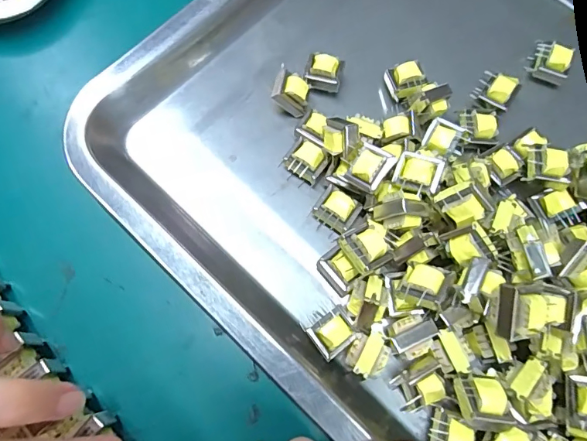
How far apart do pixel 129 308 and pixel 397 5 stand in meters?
0.231

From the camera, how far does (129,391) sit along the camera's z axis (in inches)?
7.80

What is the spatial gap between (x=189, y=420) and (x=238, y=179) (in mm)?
117

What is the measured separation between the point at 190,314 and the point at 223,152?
8.5 centimetres

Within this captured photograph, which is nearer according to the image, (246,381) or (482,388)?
(482,388)

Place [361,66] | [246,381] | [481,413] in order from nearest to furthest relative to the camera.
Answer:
[481,413] → [246,381] → [361,66]

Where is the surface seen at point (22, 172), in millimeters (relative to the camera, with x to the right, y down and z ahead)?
(-143, -26, 230)

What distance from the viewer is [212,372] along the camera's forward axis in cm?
20.0

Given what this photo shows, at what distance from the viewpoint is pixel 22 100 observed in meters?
0.240

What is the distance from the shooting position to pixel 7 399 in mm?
139

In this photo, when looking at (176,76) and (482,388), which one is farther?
(176,76)

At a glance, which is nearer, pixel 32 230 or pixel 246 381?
pixel 246 381

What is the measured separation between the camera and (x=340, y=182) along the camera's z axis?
21.7 cm

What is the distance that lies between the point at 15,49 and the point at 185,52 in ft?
0.336

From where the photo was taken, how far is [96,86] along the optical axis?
0.732ft

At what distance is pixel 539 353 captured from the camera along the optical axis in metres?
0.174

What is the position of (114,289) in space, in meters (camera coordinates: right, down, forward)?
(-0.086, 0.033, 0.210)

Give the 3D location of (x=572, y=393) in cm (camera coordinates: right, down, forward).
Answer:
(10.8, 6.7, 17.0)

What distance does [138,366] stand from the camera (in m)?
0.201

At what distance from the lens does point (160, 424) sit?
0.193m

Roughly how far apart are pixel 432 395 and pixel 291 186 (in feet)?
0.383

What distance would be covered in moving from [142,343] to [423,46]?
0.751 feet

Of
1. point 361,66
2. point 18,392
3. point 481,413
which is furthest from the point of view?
point 361,66
